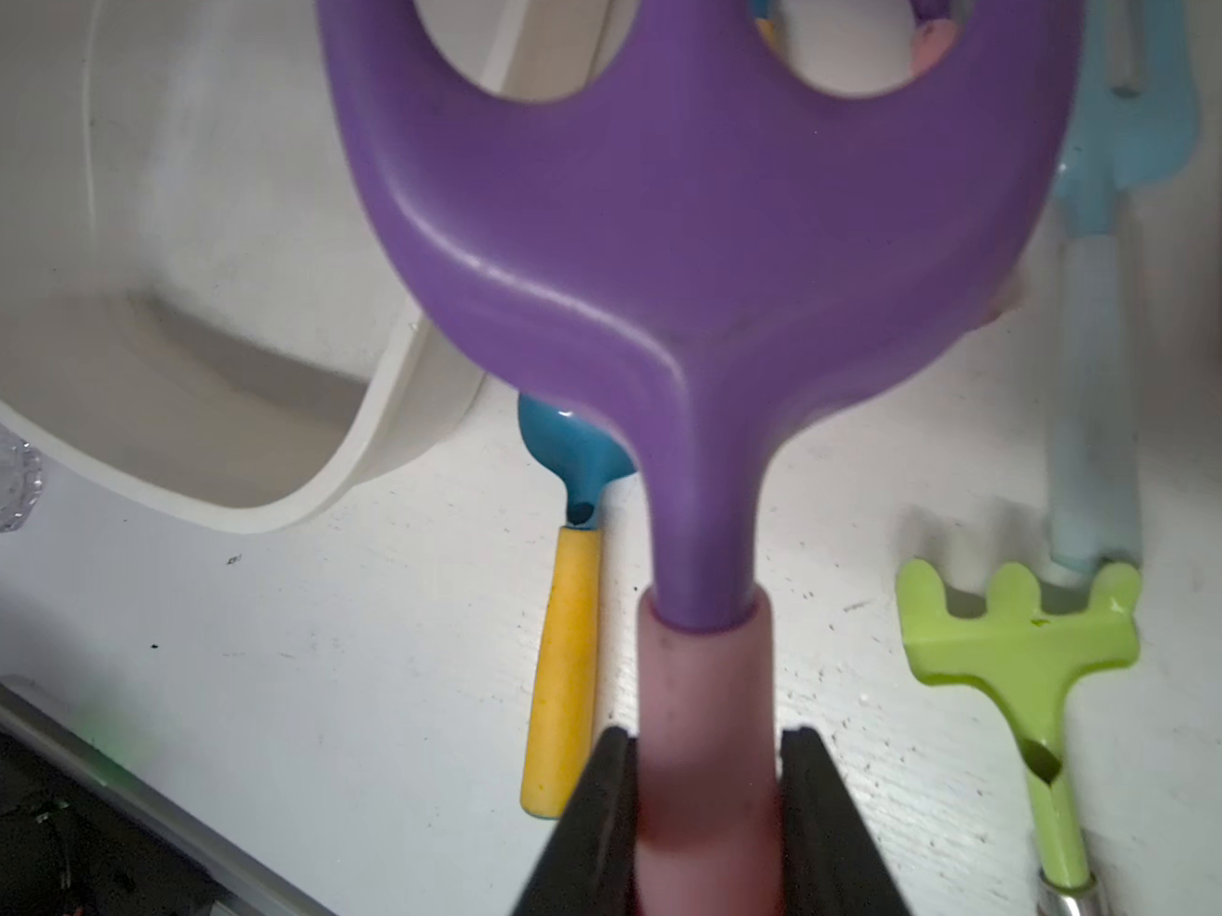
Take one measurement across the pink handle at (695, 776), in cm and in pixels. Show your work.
Actual size ≈ 1.7 cm
Edge pixels: (639, 776), (775, 776)
Size in the image = 775 - 639 = 136 px
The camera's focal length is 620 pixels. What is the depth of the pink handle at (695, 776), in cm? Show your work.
Distance = focal length · actual size / size in the image = 620 · 1.7 / 136 = 7.8 cm
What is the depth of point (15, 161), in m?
0.281
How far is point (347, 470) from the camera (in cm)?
20.0
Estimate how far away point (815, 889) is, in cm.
6.7
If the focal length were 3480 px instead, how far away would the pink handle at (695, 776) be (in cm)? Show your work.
Distance = focal length · actual size / size in the image = 3480 · 1.7 / 136 = 43.5 cm
